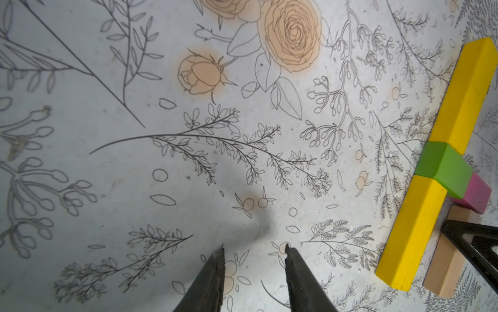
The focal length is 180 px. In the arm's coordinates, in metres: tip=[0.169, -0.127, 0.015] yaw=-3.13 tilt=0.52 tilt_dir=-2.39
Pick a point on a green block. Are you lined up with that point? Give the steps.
Green block: at (441, 165)
Going straight down, the gripper lands at: (245, 247)
Offset right in the image ~ 0.166 m
Offset up in the image ~ 0.036 m
Image right, in the arm's axes = (cos(yaw), sin(yaw)) = (cos(-3.13), sin(-3.13)) = (-1.000, -0.012)
Image up, in the arm's axes = (-sin(yaw), cos(yaw)) = (0.012, -1.000)
Move = offset right * image right + offset up * image up = 0.166 * (-1.000, -0.012) + 0.036 * (0.012, -1.000) = (-0.166, -0.038) m
Target = tip + move = (0.169, -0.127) + (-0.166, -0.038) = (0.003, -0.165) m
Distance to move = sqrt((-0.166)**2 + (-0.038)**2) = 0.170 m
Lined up (within 0.02 m)? 0.170 >= 0.02, so no
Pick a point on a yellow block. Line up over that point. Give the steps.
Yellow block: at (426, 194)
Going straight down, the gripper lands at: (245, 247)
Offset right in the image ~ 0.153 m
Offset up in the image ~ 0.014 m
Image right, in the arm's axes = (cos(yaw), sin(yaw)) = (cos(-3.13), sin(-3.13)) = (-1.000, -0.012)
Image up, in the arm's axes = (-sin(yaw), cos(yaw)) = (0.012, -1.000)
Move = offset right * image right + offset up * image up = 0.153 * (-1.000, -0.012) + 0.014 * (0.012, -1.000) = (-0.153, -0.016) m
Target = tip + move = (0.169, -0.127) + (-0.153, -0.016) = (0.016, -0.143) m
Distance to move = sqrt((-0.153)**2 + (-0.016)**2) = 0.154 m
Lined up before the move (within 0.02 m)? 0.154 >= 0.02, so no
